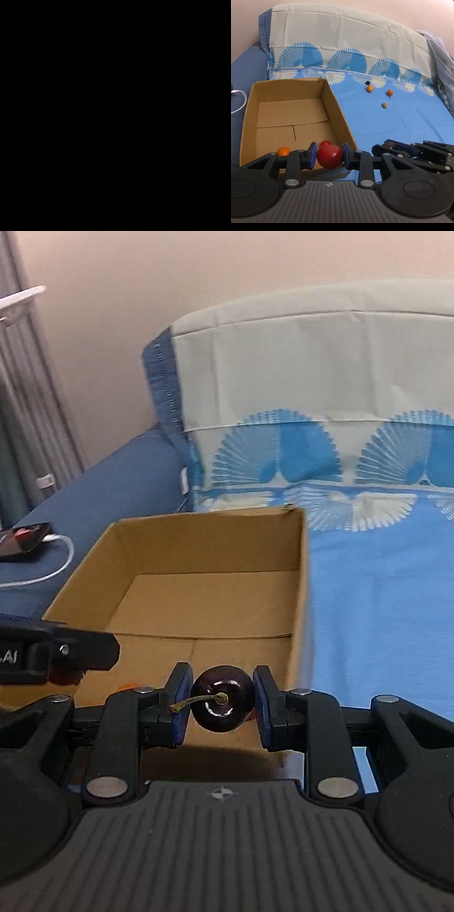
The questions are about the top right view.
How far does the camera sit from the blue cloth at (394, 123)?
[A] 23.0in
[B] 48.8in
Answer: [A] 23.0in
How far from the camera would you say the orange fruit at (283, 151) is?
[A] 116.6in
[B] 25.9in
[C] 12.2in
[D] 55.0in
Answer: [C] 12.2in
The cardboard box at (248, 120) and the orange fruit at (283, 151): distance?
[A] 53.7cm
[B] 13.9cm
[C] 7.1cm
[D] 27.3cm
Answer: [B] 13.9cm
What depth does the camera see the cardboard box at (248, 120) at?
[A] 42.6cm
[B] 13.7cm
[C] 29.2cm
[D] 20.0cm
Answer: [C] 29.2cm
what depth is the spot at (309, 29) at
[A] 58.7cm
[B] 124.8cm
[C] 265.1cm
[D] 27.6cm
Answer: [A] 58.7cm
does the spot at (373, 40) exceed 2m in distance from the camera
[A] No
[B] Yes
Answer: [A] No
